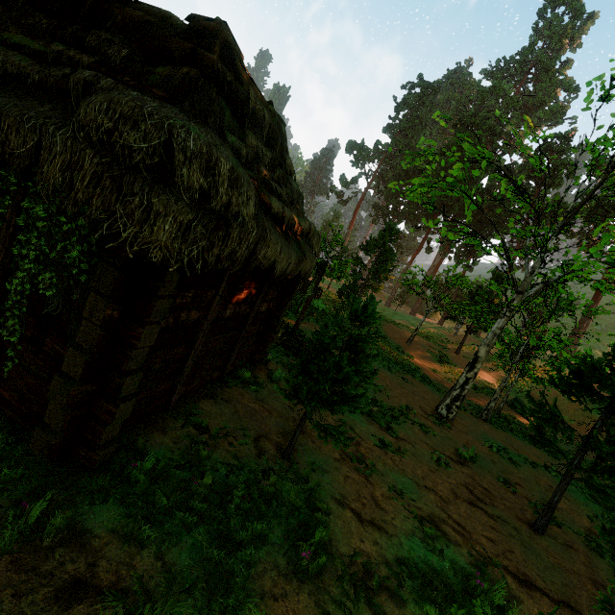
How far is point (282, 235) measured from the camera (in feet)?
20.2

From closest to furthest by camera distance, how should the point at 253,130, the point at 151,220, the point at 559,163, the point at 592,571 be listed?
1. the point at 151,220
2. the point at 253,130
3. the point at 592,571
4. the point at 559,163

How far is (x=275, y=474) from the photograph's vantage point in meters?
5.72

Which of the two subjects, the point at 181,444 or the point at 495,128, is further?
the point at 495,128

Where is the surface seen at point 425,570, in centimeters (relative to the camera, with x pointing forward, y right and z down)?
(529, 203, 452)

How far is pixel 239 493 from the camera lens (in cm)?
462

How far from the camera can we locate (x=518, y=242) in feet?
140

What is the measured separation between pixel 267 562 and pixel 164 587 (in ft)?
4.31

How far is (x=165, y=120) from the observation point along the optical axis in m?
3.26

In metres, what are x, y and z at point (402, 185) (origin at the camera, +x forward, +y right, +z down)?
(50.66, 15.59, -20.03)

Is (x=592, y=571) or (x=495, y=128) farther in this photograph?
(x=495, y=128)

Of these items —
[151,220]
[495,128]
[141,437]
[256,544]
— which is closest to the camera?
[151,220]

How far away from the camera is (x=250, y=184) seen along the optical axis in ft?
13.7

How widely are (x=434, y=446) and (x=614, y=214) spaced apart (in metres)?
41.9

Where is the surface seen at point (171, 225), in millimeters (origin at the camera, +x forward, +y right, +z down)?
(3232, -1429, -864)

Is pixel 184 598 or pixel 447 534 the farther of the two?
pixel 447 534

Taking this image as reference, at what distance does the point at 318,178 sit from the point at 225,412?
71324 millimetres

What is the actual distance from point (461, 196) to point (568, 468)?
4130cm

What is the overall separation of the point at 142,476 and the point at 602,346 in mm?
61996

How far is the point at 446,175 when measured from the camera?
4547 centimetres

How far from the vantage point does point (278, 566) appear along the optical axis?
13.5ft

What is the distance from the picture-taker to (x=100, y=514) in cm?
374

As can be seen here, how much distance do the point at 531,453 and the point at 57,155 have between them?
18.1 meters
